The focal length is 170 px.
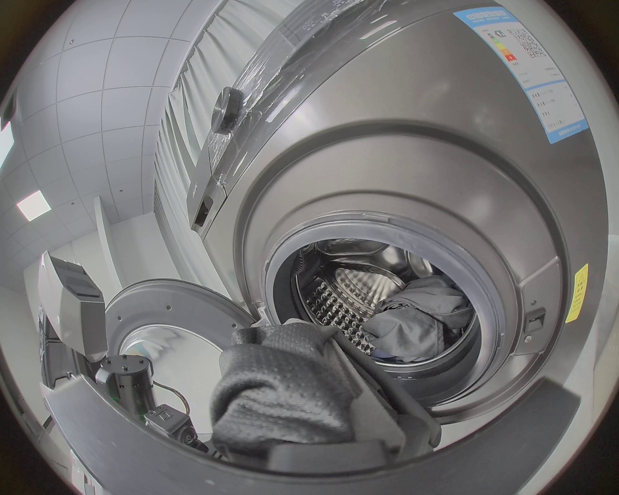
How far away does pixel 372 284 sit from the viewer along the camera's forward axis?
0.47 meters

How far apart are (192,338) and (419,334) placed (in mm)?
408

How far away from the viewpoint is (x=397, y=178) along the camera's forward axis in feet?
0.35

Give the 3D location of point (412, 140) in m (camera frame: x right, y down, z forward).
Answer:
(0.068, -0.071, 0.087)

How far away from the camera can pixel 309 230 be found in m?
0.16

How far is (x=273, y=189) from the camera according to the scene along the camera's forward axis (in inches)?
6.87

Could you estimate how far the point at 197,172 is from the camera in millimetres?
261

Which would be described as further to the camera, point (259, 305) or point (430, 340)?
point (259, 305)

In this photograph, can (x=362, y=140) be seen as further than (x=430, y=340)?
No

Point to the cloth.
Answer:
(284, 386)

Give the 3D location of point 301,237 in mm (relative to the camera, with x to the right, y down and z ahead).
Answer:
(-9, -11, 173)

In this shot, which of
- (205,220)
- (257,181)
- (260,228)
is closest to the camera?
(257,181)

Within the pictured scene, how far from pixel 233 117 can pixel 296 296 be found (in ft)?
0.99

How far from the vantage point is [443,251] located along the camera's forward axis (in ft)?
0.33

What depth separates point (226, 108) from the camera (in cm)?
13.8

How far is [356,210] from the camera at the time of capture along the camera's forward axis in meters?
0.14

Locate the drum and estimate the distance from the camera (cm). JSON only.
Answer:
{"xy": [336, 296], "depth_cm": 52.9}

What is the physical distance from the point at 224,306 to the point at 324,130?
31.0 cm

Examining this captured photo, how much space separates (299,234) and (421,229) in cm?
11.4
